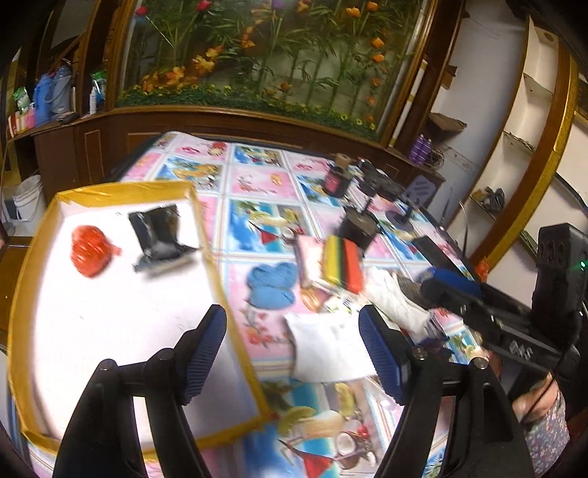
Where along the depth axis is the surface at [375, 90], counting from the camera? Its depth is about 120.0 centimetres.
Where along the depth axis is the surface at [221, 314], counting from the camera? Its depth is about 10.7 centimetres.
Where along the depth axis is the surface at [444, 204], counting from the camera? Its depth is about 154.9 centimetres.
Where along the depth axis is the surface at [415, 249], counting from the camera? Its depth is about 43.5 centimetres.
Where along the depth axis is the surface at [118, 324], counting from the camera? Its depth is about 16.3 centimetres.
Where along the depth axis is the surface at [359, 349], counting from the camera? Its depth is about 18.9 centimetres.
